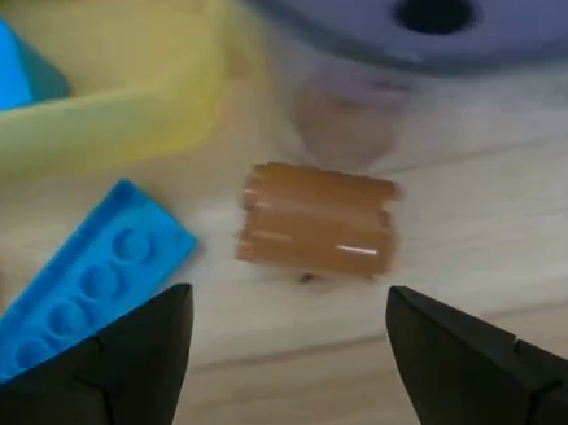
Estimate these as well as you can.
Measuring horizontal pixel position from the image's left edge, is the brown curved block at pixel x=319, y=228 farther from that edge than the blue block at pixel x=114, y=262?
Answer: yes
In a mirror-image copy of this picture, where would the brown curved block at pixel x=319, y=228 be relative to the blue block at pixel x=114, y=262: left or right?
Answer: left
